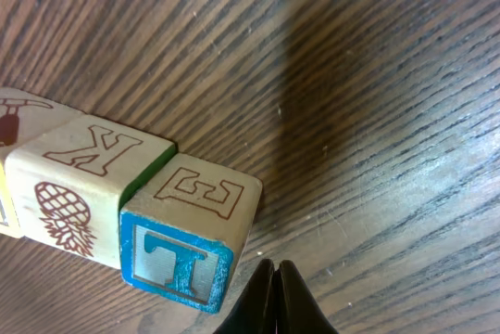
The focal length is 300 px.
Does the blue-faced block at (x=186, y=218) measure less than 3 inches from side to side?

Yes.

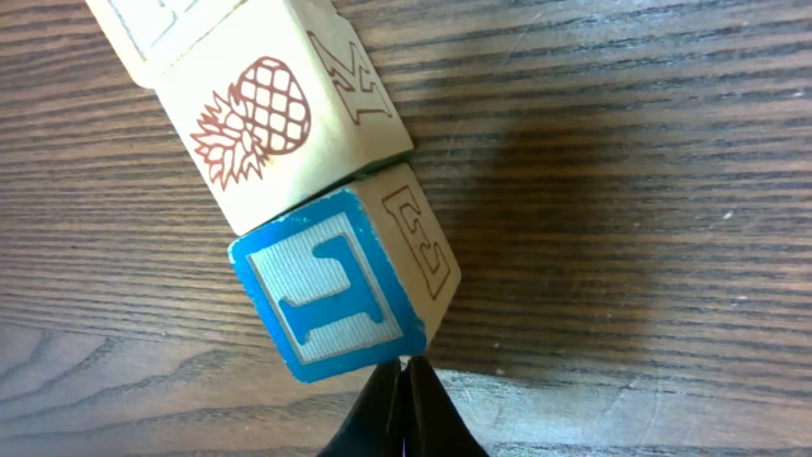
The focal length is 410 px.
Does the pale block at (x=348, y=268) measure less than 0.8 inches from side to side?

No.

